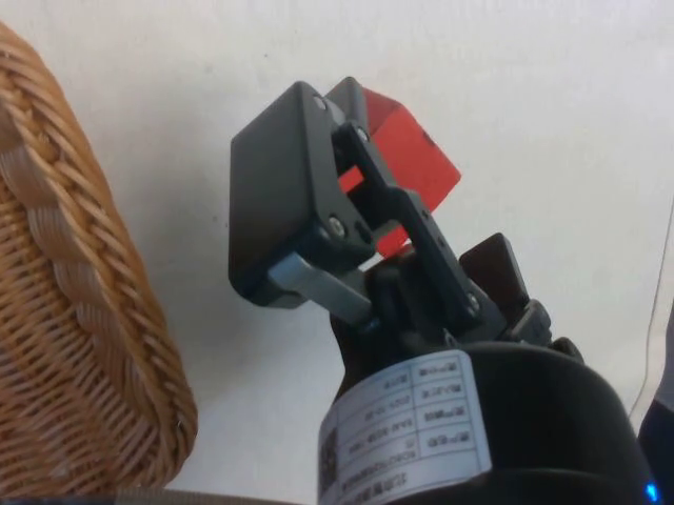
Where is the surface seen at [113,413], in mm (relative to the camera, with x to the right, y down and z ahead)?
(-93, 62, 266)

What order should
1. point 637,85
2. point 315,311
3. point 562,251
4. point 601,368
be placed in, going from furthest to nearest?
point 601,368 > point 562,251 > point 637,85 > point 315,311

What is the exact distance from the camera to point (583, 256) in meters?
0.406

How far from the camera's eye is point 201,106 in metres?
0.266

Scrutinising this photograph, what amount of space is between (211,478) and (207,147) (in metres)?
0.184

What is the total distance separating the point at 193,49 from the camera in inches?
10.05

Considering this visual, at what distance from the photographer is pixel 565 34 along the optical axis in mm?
331

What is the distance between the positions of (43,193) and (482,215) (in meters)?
0.230

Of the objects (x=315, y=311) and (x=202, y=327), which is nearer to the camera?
(x=202, y=327)

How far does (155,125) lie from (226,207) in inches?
1.89

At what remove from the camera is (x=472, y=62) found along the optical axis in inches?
12.35

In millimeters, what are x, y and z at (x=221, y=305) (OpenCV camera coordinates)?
(-57, 20, 309)

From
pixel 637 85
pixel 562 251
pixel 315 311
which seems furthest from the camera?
pixel 562 251

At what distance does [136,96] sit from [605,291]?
0.322 metres

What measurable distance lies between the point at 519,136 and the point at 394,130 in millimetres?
122

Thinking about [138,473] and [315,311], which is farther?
[315,311]

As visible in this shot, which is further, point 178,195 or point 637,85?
point 637,85

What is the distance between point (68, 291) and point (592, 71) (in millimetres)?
285

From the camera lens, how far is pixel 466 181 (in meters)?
0.342

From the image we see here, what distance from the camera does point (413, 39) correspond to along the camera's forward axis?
295 mm

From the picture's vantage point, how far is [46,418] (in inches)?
10.57

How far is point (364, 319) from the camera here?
0.149 metres

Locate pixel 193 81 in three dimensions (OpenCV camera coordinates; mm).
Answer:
(-59, -74, 260)
